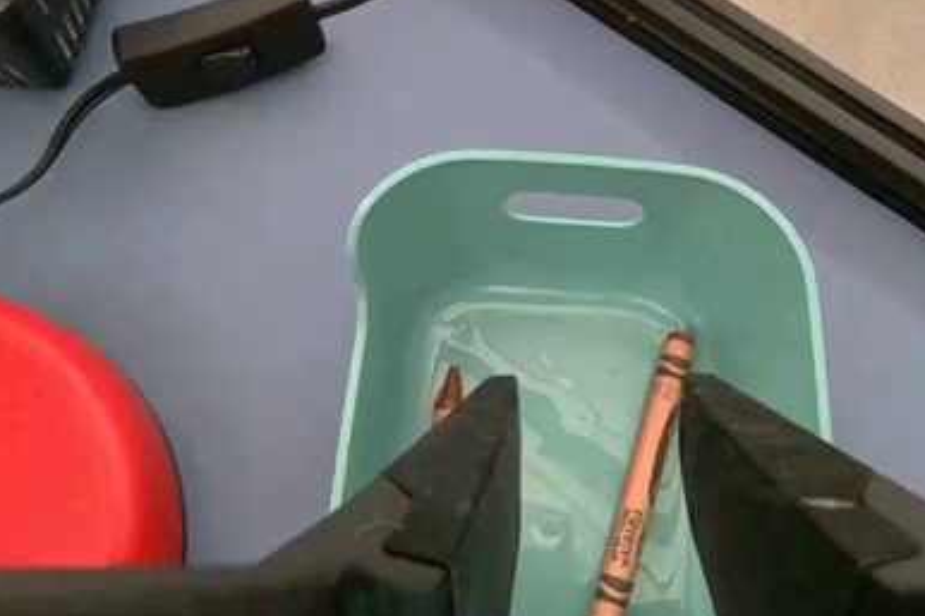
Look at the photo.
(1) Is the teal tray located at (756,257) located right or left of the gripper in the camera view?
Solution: right
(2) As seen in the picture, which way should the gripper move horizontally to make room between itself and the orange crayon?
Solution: left
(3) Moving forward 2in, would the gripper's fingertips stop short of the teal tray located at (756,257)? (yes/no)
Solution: Yes.
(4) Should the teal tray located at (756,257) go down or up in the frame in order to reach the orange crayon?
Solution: down
